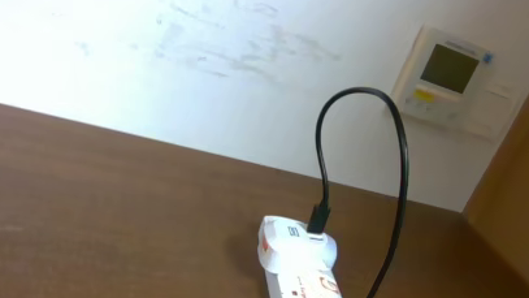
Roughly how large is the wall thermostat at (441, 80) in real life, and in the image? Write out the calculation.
Actual size ≈ 12.6 cm
Edges: (425, 120), (460, 39)
Apparent size = sqrt((460 - 425)^2 + (120 - 39)^2) = 88 px
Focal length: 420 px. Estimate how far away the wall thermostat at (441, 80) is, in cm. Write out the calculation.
Distance = focal length * actual size / apparent size = 420 * 12.6 / 88 = 60.1 cm
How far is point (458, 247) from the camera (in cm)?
65.6
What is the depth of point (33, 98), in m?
0.54
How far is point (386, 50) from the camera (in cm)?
60.8
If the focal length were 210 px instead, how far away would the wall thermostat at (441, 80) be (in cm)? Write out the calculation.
Distance = focal length * actual size / apparent size = 210 * 12.6 / 88 = 30.1 cm
